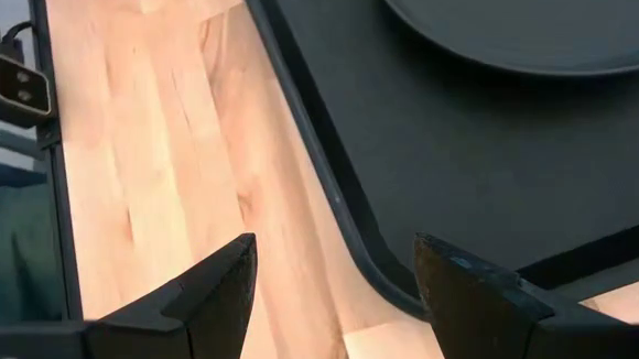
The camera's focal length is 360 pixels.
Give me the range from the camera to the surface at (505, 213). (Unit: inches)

Around 8.6 in.

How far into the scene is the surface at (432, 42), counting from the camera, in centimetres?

Maybe 21.8 cm.

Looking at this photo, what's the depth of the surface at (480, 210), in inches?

Its depth is about 8.7 in.

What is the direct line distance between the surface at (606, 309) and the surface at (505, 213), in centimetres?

Best guess: 7.0 cm.

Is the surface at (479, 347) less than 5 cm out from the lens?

No

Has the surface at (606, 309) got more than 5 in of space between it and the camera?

Yes

